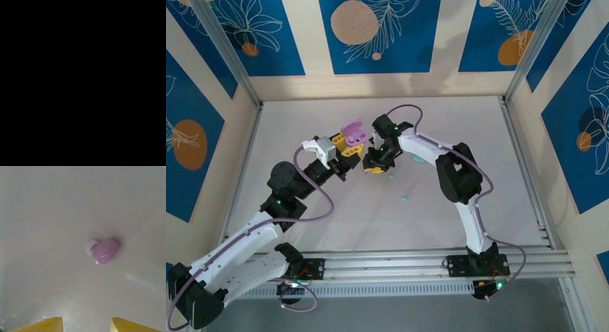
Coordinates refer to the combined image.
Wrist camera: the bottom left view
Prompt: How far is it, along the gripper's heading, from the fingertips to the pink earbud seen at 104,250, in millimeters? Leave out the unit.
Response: 43

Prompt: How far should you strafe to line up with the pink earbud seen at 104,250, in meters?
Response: right by 0.013

